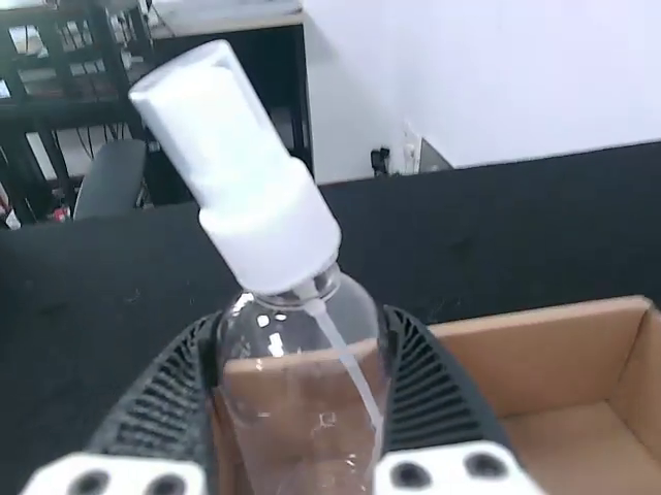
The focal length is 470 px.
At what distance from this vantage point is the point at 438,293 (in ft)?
0.821

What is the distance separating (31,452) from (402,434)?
18.3cm

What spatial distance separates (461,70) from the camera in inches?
38.72

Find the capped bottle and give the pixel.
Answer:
(294,383)

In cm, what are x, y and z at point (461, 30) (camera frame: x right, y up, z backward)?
(27.5, 42.7, -94.5)

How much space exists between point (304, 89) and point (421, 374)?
1687 mm

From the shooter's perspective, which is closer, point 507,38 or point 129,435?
point 129,435

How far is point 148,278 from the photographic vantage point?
0.903ft

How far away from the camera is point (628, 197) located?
0.294m

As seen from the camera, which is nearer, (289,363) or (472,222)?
(289,363)

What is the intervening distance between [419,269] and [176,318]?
0.136 meters

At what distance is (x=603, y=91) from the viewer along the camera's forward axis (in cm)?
59.8

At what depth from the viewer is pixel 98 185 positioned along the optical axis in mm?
615

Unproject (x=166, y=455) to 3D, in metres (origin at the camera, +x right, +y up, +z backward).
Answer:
(-0.027, -0.037, -0.082)

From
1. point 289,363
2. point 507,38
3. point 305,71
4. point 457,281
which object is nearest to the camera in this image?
point 289,363

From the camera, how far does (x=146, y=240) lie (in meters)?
0.307

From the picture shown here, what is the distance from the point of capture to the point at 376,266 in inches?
10.72

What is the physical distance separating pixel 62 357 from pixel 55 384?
17mm
